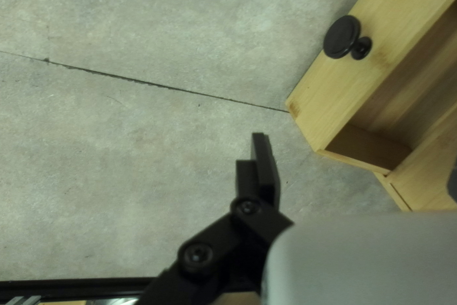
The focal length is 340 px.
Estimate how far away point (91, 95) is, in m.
0.27
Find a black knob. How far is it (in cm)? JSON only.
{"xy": [343, 41], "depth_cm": 22.8}
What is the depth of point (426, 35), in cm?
29.5
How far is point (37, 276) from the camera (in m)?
0.41
